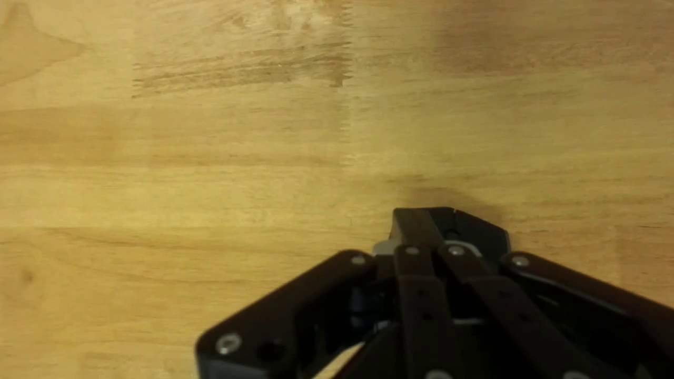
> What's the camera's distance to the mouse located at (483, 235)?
18.1cm
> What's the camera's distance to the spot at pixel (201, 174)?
22.8cm
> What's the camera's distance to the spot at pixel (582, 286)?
10.7cm
